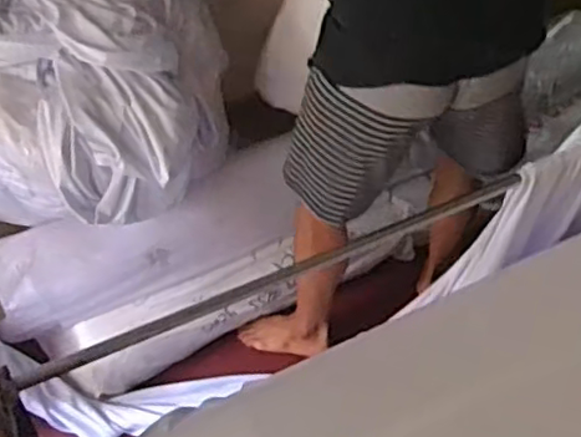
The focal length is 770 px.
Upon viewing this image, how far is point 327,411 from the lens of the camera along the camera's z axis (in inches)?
34.77

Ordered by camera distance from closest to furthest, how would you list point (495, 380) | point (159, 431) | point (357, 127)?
1. point (159, 431)
2. point (495, 380)
3. point (357, 127)

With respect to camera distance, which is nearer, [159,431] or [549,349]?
[159,431]

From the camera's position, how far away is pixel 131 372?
5.803 feet

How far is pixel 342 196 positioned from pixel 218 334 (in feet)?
1.83

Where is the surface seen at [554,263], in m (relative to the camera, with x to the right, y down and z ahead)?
(0.400, 0.071, 1.186)

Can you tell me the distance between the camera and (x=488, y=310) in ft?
3.76

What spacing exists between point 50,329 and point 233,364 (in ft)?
1.56

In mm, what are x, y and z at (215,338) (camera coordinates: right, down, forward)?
(-186, 299, 1888)

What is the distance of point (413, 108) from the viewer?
1.38 m

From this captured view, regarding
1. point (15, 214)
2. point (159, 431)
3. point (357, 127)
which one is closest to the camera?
point (159, 431)

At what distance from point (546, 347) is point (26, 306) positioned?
1084mm

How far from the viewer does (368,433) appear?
0.85m

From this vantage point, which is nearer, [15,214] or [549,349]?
[549,349]

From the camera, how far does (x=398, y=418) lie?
0.89 metres

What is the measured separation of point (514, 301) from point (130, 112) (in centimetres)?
74.2

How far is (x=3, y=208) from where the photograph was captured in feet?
5.55

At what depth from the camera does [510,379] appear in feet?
3.27

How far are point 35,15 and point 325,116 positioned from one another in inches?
22.11

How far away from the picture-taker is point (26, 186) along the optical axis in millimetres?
1627

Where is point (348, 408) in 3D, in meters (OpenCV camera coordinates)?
(0.069, 0.225, 0.892)

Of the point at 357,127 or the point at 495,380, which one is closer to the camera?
the point at 495,380

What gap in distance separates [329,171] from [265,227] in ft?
1.20
